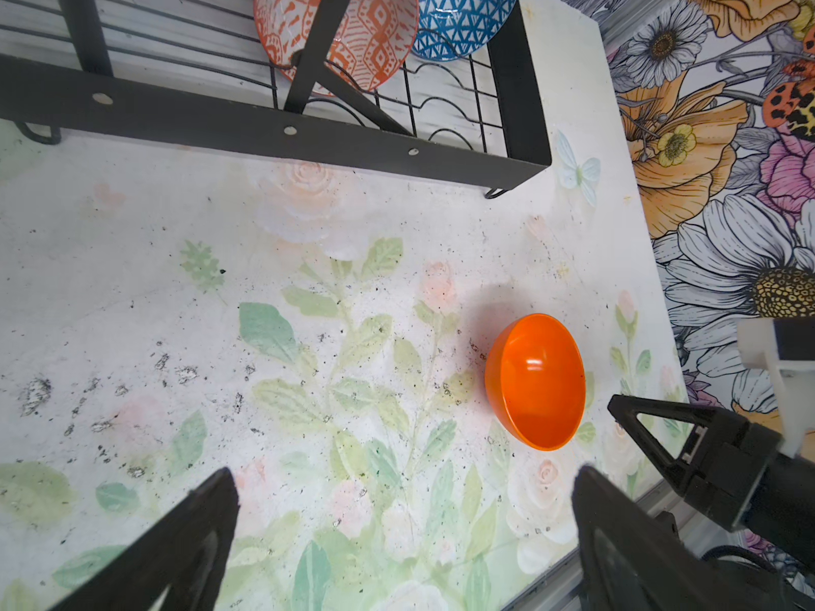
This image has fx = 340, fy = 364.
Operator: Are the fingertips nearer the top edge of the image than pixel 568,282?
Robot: no
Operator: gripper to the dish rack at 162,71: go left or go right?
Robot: left
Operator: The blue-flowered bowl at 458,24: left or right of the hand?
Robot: right
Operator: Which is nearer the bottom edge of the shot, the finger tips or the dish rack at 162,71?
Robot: the finger tips
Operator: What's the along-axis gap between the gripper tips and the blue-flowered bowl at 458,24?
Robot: approximately 38.2 centimeters
